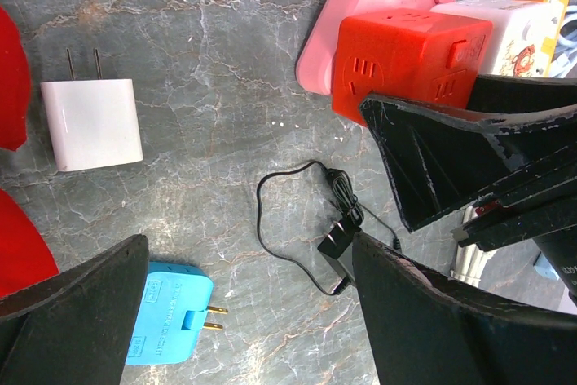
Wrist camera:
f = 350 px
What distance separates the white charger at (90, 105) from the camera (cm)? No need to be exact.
17 cm
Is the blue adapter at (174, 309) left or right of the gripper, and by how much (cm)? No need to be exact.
5 cm to the left
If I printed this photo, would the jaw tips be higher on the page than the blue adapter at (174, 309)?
yes
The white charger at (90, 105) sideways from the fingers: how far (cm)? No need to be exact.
8 cm to the left
